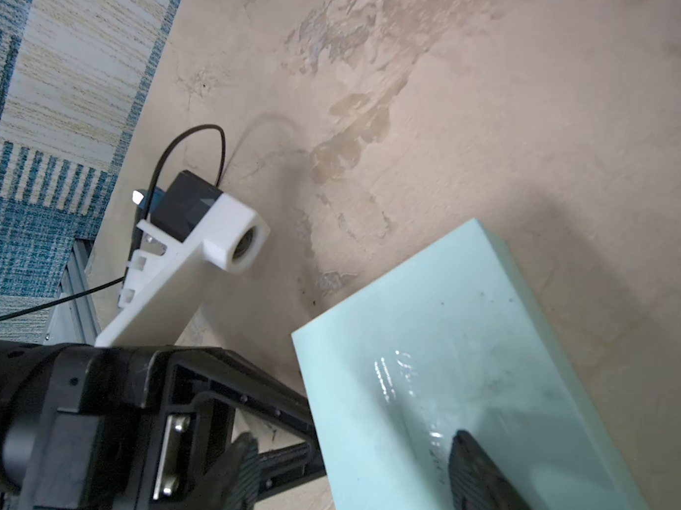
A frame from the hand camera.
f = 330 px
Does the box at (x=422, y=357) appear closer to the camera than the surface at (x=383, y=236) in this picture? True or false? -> True.
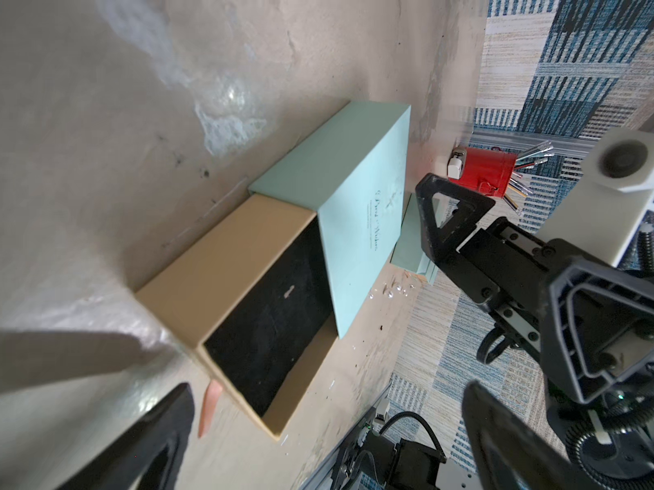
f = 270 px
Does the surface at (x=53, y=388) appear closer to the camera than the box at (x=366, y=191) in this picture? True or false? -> True.
